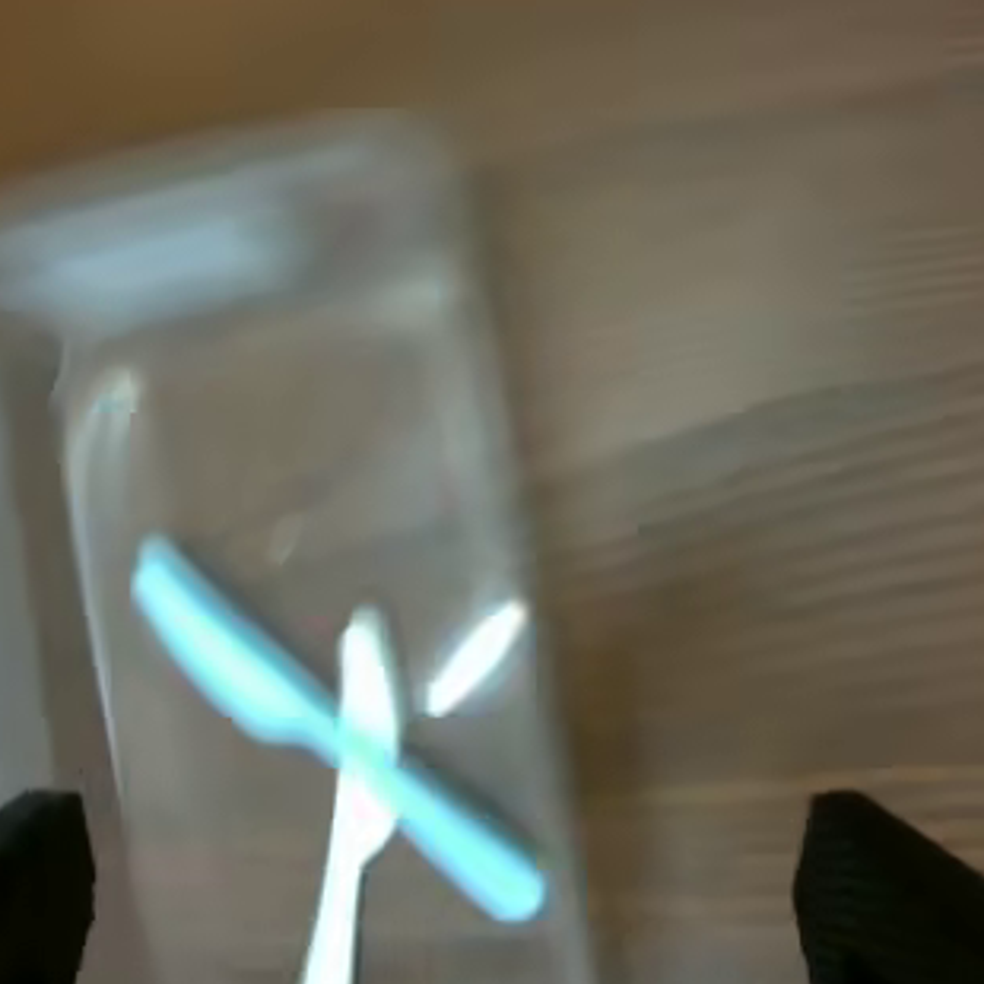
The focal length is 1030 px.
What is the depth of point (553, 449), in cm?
34.0
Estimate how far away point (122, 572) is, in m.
0.374
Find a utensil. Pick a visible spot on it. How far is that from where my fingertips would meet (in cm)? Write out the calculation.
Where the fingertips would meet: pixel (423, 850), depth ≈ 9.5 cm
Utensil: pixel (239, 668), depth ≈ 36.2 cm
Forward = object depth - fingertip depth = 36.2 - 9.5 = 26.7 cm
Right of the fingertips ≈ -6.5 cm
Down from the fingertips ≈ 3.4 cm
Total distance = √(forward² + right² + down²) = √(26.7² + (-6.5)² + 3.4²) = 27.7 cm
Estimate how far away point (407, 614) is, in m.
0.349
